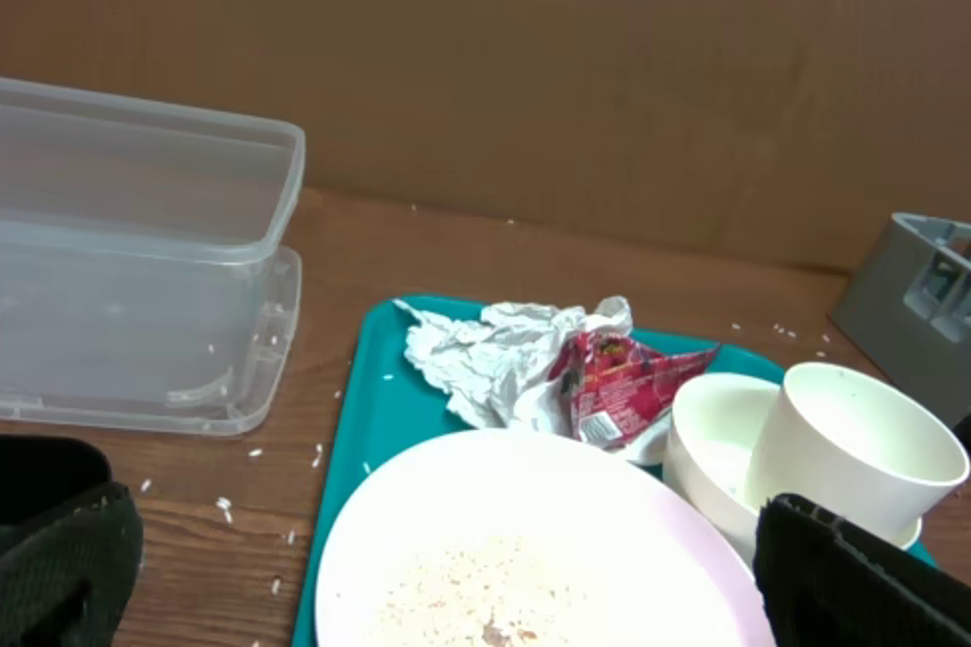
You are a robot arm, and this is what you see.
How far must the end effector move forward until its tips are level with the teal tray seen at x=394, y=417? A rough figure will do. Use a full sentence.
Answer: Depth-wise, along the approach, the teal tray lies in front of the fingers by 0.22 m.
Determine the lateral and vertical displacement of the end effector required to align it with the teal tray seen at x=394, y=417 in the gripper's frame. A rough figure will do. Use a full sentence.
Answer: Aligning the claw with the teal tray seen at x=394, y=417 in the tool frame takes 0.03 m to the left and 0.14 m down.
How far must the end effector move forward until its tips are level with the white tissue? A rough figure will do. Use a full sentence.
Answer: Depth-wise, along the approach, the white tissue lies in front of the fingers by 0.26 m.
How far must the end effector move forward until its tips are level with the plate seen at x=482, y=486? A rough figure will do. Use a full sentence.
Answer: Depth-wise, along the approach, the plate lies in front of the fingers by 0.17 m.
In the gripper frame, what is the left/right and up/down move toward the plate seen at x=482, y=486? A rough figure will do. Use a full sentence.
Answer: The sideways and vertical offset from the gripper's axis to the plate seen at x=482, y=486 is 0.01 m to the right and 0.15 m down.
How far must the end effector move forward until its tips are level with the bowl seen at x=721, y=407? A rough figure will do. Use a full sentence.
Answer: Depth-wise, along the approach, the bowl seen at x=721, y=407 lies in front of the fingers by 0.22 m.
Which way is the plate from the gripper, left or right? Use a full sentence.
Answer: With respect to the fingers, the plate is located on the right.
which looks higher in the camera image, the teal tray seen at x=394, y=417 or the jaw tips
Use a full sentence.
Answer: The teal tray seen at x=394, y=417 is higher in the camera image.
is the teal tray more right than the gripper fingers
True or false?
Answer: False
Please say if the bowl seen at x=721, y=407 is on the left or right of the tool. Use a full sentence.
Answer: With respect to the fingers, the bowl seen at x=721, y=407 is located on the right.
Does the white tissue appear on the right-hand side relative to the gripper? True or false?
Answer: True
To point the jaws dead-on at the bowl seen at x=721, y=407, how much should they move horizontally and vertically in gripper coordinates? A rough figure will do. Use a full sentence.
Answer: The in-plane displacement from the gripper axis to the bowl seen at x=721, y=407 amounts to 0.15 m to the right and 0.14 m down.
